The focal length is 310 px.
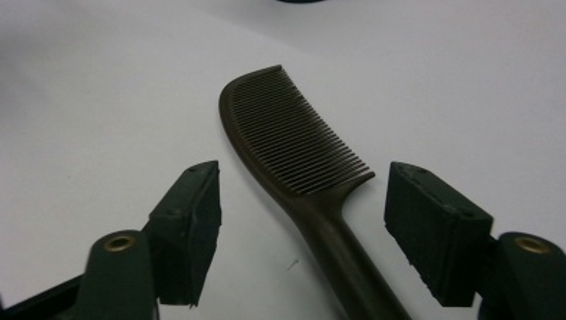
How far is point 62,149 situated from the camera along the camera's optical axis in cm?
18.6

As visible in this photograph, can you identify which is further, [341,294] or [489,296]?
[341,294]

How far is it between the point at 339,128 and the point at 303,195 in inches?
2.05

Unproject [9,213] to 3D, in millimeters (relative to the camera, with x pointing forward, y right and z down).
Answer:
(163, -147, 29)

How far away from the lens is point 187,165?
169 millimetres

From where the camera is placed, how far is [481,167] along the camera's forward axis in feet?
0.497

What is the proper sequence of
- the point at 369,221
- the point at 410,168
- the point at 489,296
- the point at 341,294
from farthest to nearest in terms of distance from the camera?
the point at 369,221
the point at 341,294
the point at 410,168
the point at 489,296

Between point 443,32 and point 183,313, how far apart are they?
0.230 metres

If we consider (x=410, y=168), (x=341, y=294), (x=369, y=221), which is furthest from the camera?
(x=369, y=221)

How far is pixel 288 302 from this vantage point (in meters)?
0.125

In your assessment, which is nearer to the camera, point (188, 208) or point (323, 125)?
point (188, 208)

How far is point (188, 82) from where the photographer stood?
210mm

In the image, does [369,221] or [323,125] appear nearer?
[369,221]

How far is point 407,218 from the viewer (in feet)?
0.289

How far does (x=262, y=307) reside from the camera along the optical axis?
0.125 metres

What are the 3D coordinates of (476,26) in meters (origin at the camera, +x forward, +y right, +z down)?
(0.214, 0.131, -0.091)

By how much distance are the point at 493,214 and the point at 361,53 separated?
0.126 metres

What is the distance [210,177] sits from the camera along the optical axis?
9.0 centimetres

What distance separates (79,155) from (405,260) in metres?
0.185

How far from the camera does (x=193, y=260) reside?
0.069 metres

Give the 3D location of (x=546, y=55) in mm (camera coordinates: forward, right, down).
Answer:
(191, 159, -63)

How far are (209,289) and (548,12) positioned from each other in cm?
27.5

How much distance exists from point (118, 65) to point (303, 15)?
0.146m
